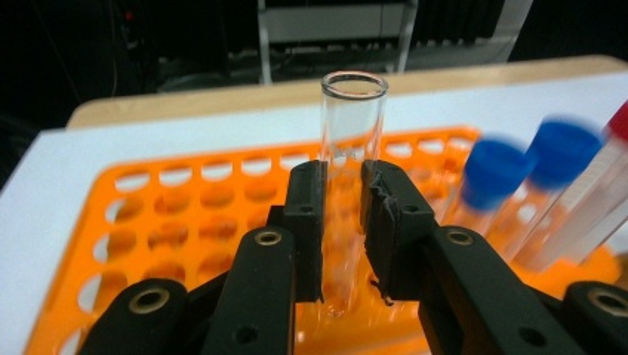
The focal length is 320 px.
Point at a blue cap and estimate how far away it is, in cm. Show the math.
Position in the image: (566, 145)
Edge pixels: (535, 183), (579, 124)
Size in the image = sqrt((579 - 535)^2 + (183 - 124)^2) = 74 px
Real size ≈ 2.1 cm
Distance = focal length * real size / size in the image = 320 * 2.1 / 74 = 9.1 cm
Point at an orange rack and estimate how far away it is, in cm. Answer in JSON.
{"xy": [171, 210], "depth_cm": 16.5}
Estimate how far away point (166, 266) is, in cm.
13.7
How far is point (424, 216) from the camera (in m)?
0.074
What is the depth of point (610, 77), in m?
0.427
